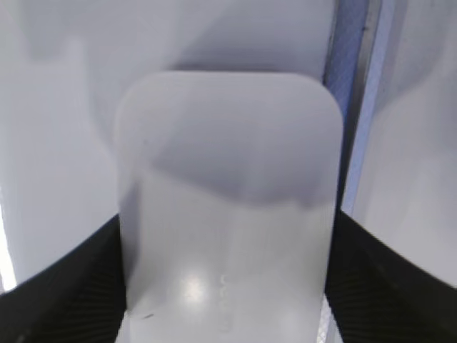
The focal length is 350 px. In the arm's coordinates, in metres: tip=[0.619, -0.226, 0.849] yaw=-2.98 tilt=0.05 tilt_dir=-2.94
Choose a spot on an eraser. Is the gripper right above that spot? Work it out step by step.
Eraser: pixel (228, 201)
Where the gripper would land: (226, 231)
Error right in the image ≈ 0.000 m
Error up in the image ≈ 0.022 m
Image right, in the arm's axes = (cos(yaw), sin(yaw)) = (cos(-2.98), sin(-2.98)) = (-0.987, -0.161)
Image up, in the arm's axes = (-sin(yaw), cos(yaw)) = (0.161, -0.987)
Move = error right × image right + error up × image up = 0.000 × (-0.987, -0.161) + 0.022 × (0.161, -0.987) = (0.004, -0.022) m
New position = tip + move = (0.619, -0.226) + (0.004, -0.022) = (0.623, -0.248) m
Length of the move = √(0.004² + (-0.022)²) = 0.022 m
Lined up (within 0.02 m)? 0.022 ≥ 0.02, so no
